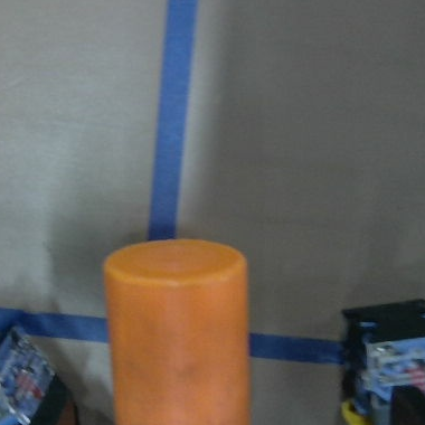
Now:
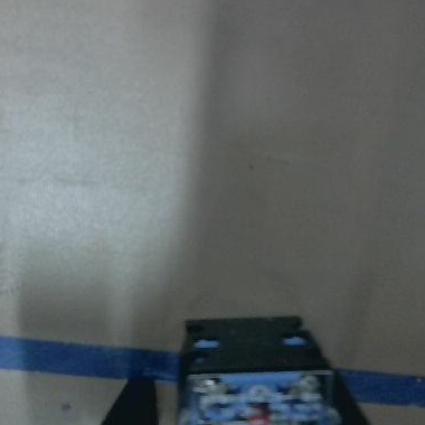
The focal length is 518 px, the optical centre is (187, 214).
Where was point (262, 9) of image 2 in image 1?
[411, 98]
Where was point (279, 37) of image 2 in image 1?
[422, 117]
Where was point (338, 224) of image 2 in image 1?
out of view
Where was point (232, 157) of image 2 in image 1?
[386, 200]
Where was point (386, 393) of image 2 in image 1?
out of view
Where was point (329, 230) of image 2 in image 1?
out of view
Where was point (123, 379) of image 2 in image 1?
[300, 362]
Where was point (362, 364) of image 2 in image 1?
out of view
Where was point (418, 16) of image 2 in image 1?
out of view
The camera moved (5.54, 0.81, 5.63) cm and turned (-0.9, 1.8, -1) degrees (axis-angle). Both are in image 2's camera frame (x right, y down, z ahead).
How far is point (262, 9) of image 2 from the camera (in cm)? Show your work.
Match in image 1: (411, 98)
Lens distortion: small
Without the rotation = (411, 98) rotated by (0.9, -1.8, 1) degrees = (395, 95)
Parallax in x = 395 - 262 = 133 px
Pixels from centre = 395 - 187 = 208 px
Depth = (focal length * move right - pixels from centre * move ahead) / parallax = (518 * 5.54 - 208 * 5.63) / 133 = (2869.72 - 1171.04) / 133 = 1698.68 / 133 = 12.8 cm
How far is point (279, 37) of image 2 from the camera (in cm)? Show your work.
Match in image 1: (422, 117)
Lens distortion: small
Without the rotation = (422, 117) rotated by (0.9, -1.8, 1) degrees = (405, 114)
Parallax in x = 405 - 279 = 126 px
Pixels from centre = 405 - 187 = 218 px
Depth = (focal length * move right - pixels from centre * move ahead) / parallax = (518 * 5.54 - 218 * 5.63) / 126 = (2869.72 - 1227.34) / 126 = 1642.38 / 126 = 13.0 cm
